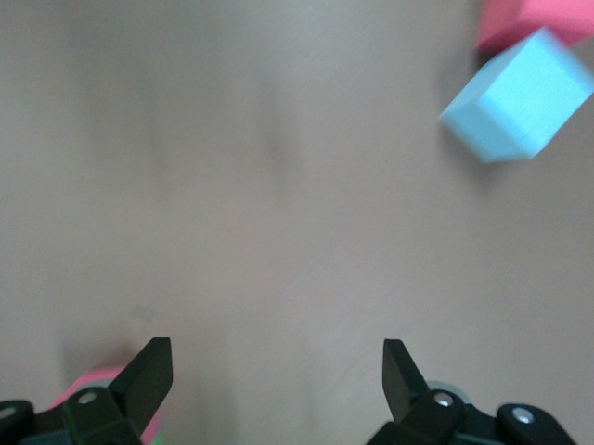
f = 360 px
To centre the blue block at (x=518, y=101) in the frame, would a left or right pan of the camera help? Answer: right
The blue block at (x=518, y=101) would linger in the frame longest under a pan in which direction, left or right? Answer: right
